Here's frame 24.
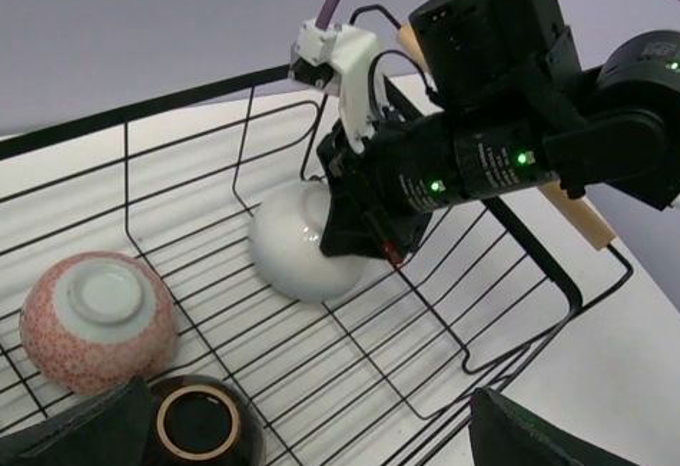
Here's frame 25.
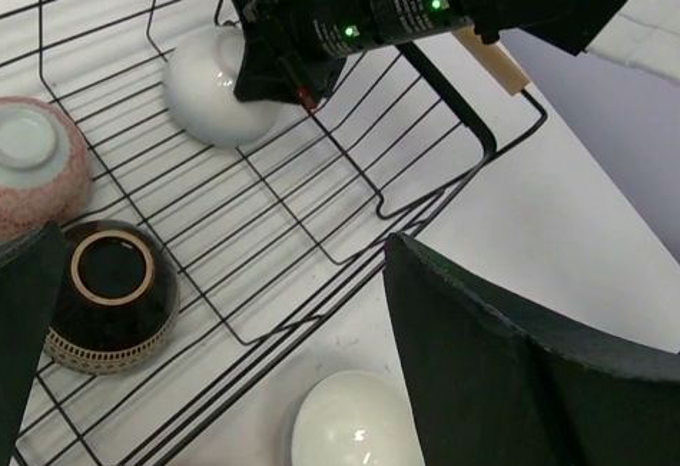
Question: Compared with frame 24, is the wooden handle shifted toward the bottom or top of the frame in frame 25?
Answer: Top.

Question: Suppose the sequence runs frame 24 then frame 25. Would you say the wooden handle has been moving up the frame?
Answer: Yes.

